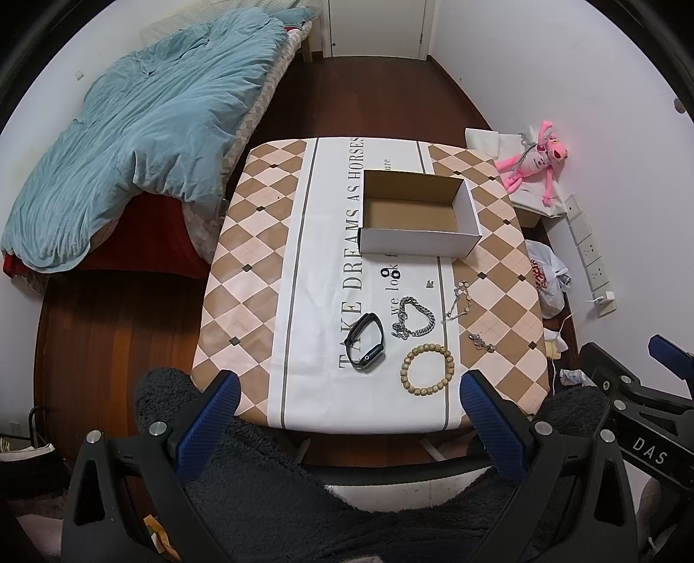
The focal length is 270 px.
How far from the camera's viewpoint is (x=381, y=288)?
399 mm

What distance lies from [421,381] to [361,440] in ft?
1.546

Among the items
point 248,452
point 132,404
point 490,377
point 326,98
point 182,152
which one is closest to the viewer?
point 248,452

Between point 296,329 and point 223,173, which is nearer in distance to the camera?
point 296,329

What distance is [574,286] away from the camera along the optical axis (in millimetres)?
720

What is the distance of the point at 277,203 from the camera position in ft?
1.514

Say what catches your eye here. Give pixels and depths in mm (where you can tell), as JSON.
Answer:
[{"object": "dark strap", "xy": [365, 340], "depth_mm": 371}, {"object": "white printed band", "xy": [330, 381]}, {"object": "rumpled teal quilt", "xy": [143, 134]}, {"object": "heavy silver curb-link chain bracelet", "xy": [413, 318]}]

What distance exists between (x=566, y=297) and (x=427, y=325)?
82.4cm

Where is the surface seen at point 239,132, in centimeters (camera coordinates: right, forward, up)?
(-29.0, 57.3, 43.2)

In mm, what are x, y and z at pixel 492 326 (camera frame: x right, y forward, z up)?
(226, 373, -51)

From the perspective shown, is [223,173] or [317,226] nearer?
[317,226]

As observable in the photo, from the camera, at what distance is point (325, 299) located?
0.393 meters

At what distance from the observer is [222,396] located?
0.091 metres

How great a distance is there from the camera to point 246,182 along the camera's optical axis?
0.486 metres

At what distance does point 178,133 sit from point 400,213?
472 mm

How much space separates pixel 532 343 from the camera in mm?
358

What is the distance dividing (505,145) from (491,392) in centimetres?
121.3

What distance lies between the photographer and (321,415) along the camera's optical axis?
0.333 metres
